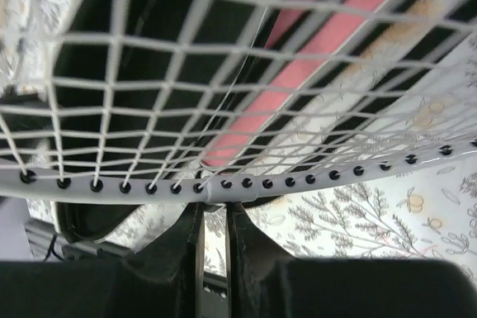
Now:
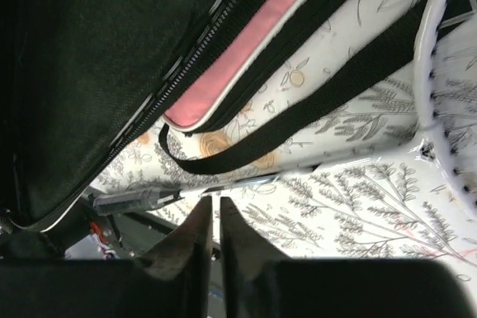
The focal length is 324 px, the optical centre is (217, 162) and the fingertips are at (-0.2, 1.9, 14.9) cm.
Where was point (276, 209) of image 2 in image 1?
[284, 237]
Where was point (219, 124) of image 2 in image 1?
[243, 162]
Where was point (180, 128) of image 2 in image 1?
[212, 168]
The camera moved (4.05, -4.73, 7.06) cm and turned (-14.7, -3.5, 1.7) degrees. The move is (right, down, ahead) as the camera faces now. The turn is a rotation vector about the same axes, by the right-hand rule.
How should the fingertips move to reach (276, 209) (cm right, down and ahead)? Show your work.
Match in image 1: (284, 237)
Lens distortion: small
Corrected for the turn = (284, 237) rotated by (14.7, 3.5, -1.7) degrees = (304, 151)
Shift in y = 151 - 209 = -58 px
Pixels from centre = 151 - 162 = -11 px
Depth = (focal length * move down - pixels from centre * move ahead) / shift = (324 * (-4.73) - (-11) * 7.06) / (-58) = (-1532.52 - (-77.66)) / (-58) = -1454.86 / (-58) = 25.1 cm
Right of the camera = (x - centre x) * depth / focal length = (276 - 217) * 25.1 / 324 = 4.6 cm
Down from the camera = (y - centre y) * depth / focal length = (209 - 162) * 25.1 / 324 = 3.6 cm
Offset = (right, down, depth) - fingertips = (4.6, 3.6, 25.1) - (-0.2, 1.9, 14.9) = (4.8, 1.7, 10.2) cm
Between the fingers? no
